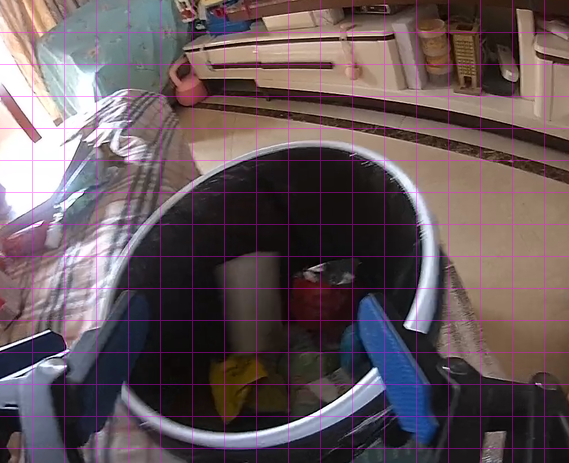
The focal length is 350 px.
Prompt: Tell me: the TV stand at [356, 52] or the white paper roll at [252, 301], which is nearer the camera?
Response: white paper roll

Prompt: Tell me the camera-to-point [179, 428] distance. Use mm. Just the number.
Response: 130

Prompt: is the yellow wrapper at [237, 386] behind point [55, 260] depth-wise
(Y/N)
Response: N

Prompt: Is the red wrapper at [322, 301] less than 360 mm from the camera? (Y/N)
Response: Y

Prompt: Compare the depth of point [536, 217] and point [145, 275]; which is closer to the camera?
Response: point [145, 275]

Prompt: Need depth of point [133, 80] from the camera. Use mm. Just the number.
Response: 1506

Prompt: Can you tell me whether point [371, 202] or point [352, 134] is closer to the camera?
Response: point [371, 202]

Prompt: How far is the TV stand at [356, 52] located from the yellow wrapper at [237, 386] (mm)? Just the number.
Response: 1010

